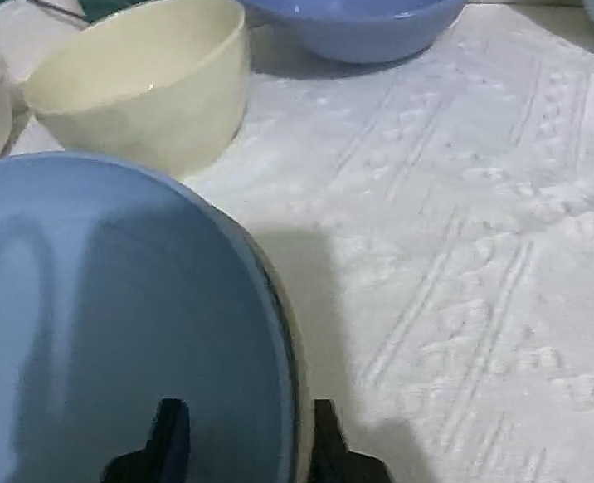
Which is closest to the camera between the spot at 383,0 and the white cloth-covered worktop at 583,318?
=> The white cloth-covered worktop at 583,318.
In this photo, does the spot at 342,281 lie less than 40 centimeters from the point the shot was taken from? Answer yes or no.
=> Yes.
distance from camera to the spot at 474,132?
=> 24.0 centimeters.
